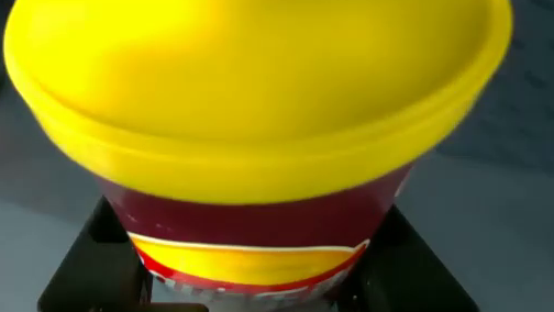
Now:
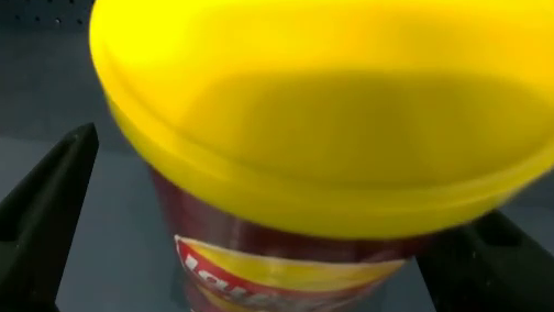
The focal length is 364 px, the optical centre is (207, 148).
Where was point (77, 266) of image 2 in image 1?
out of view
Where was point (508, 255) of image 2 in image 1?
on the gripper
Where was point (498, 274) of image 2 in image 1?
on the gripper
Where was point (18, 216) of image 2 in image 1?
on the gripper
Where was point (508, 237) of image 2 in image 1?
on the gripper
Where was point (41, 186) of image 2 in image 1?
on the gripper
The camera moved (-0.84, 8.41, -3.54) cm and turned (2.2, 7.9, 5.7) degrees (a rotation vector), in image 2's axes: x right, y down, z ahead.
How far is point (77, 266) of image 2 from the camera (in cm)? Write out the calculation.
Same point in image 1: out of view, so can't triangulate
Depth by eye ~ 23.7 cm
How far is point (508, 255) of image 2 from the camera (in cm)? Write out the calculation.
Same point in image 1: it moves with the camera, so can't triangulate
Depth by eye ~ 7.4 cm
